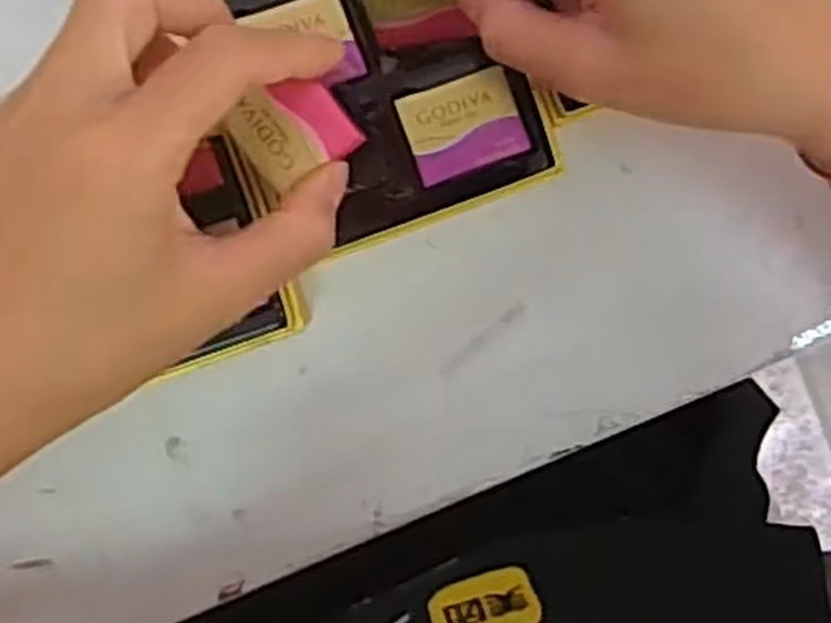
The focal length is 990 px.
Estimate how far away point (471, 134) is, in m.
0.334
